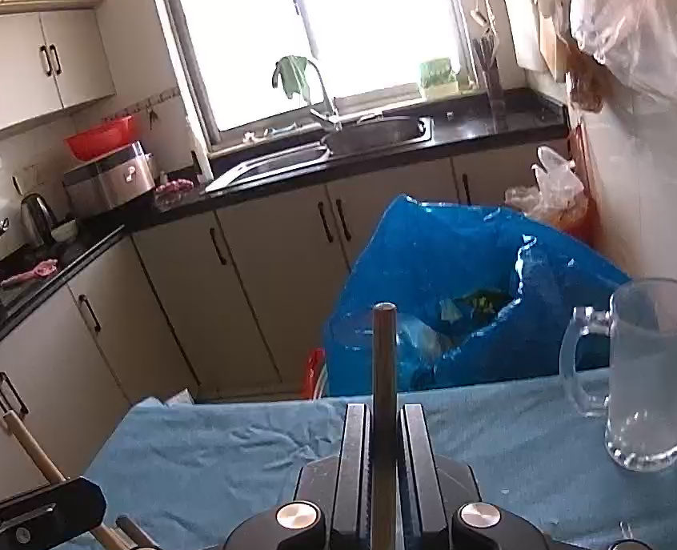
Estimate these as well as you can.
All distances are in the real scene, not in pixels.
The Euclidean distance from pixel (570, 498) to pixel (352, 148) measures fifty-one inches.
From the viewpoint of this photo, pixel (222, 289) is sixty-five inches away.
The estimated depth of pixel (262, 414) from the camera is twenty-two inches.
Seen from the camera, pixel (555, 210) lies at a depth of forty-two inches.
The 3D distance between pixel (222, 289) and pixel (555, 210) comes to forty-three inches.
The distance from the camera to pixel (199, 222) exceeds that to pixel (393, 280) by thirty-one inches.
The camera is separated from pixel (570, 498) by fourteen inches.
